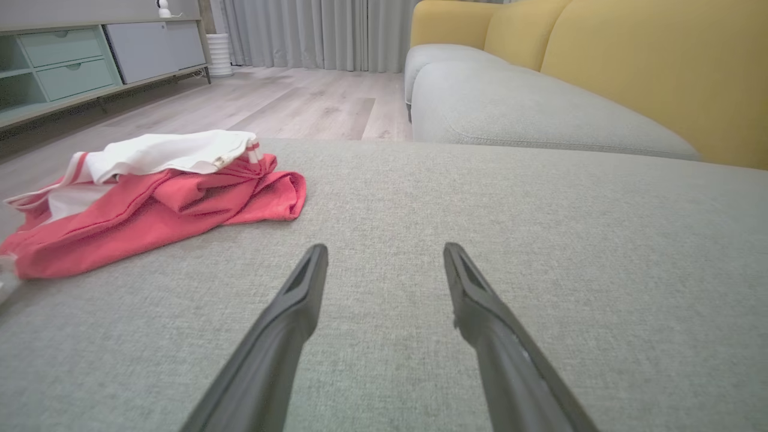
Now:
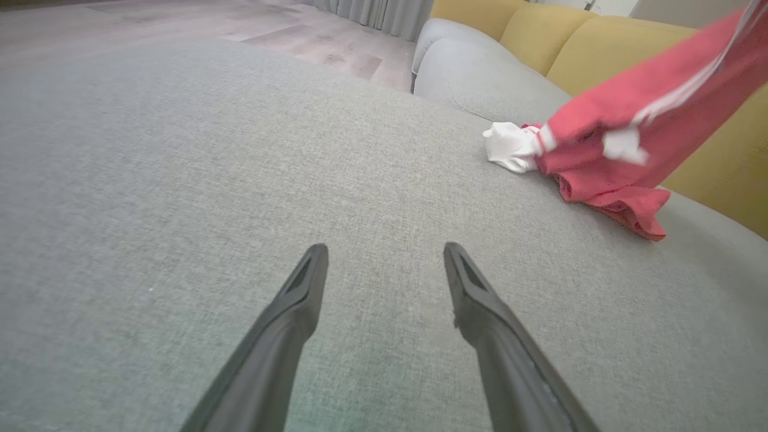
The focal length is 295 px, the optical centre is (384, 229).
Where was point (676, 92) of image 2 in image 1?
moved
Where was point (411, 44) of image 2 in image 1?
[400, 76]
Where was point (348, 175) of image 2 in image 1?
[343, 285]
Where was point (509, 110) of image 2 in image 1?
[512, 124]
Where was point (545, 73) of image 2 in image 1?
[538, 68]
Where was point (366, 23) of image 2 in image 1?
[353, 68]
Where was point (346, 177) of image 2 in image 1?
[342, 289]
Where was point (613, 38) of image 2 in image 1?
[600, 15]
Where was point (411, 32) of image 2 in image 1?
[397, 64]
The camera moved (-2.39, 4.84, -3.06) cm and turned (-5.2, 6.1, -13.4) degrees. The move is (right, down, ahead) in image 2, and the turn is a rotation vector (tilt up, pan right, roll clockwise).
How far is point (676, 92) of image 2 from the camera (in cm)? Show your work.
Match in image 1: it moved, so can't triangulate
Depth by eye ≈ 22.1 cm
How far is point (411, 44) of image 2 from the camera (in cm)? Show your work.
Match in image 1: (400, 76)
Lens distortion: small
Without the rotation = (400, 76) rotated by (5.2, -6.1, 13.4) degrees = (409, 46)
Disparity in x = 409 - 411 = -2 px, too small to triangulate
Depth by eye ≈ 304.0 cm
